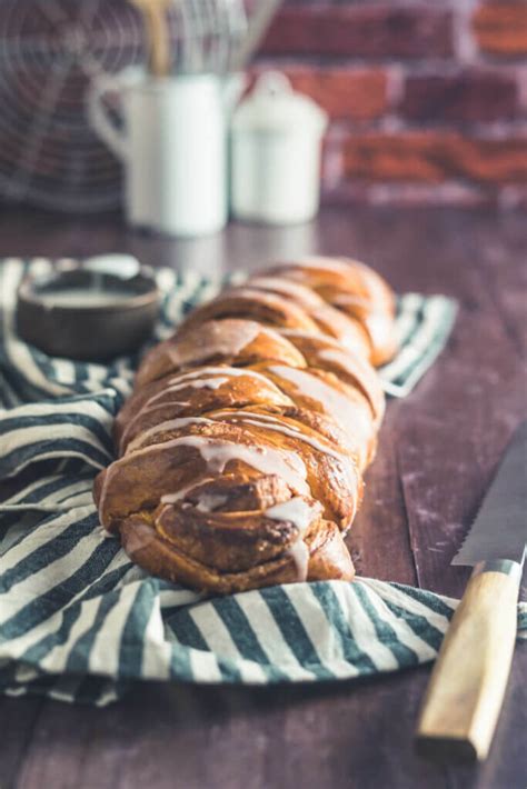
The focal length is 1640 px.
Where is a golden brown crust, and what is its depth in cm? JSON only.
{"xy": [254, 432], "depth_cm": 90.3}
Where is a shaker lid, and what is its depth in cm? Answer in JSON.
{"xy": [278, 108], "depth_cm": 142.5}
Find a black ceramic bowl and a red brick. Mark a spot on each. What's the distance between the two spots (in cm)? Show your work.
Black ceramic bowl: pixel (87, 311), depth ≈ 109.9 cm
Red brick: pixel (363, 30), depth ≈ 153.1 cm
Offset in the image plane ≈ 35.5 cm
Depth offset = 153.1 - 109.9 = 43.2 cm
Distance = √(offset in the image plane² + depth offset²) = √(35.5² + 43.2²) = 55.9 cm
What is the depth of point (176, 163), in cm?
140.9
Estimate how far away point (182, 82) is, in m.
1.391
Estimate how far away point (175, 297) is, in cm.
122.5
